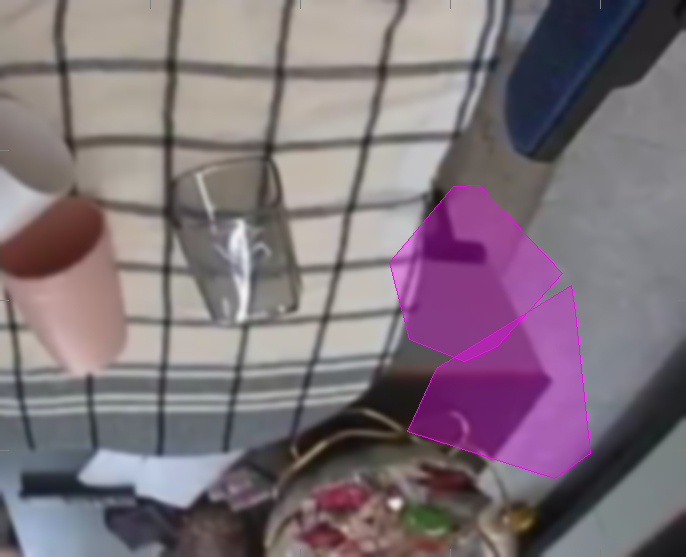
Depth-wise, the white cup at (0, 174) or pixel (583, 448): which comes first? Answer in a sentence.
I'd say the white cup at (0, 174).

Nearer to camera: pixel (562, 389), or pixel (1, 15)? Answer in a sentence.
The closer one is pixel (1, 15).

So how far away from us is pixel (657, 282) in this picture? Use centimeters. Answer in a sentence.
The camera is 141.1 centimeters from pixel (657, 282).

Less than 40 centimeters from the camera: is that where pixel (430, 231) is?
no

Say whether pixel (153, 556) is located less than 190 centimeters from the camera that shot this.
yes

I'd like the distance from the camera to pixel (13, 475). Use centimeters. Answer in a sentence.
It's 73.5 centimeters away.

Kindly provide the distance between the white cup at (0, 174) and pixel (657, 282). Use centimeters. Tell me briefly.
Straight line: 143.7 centimeters.

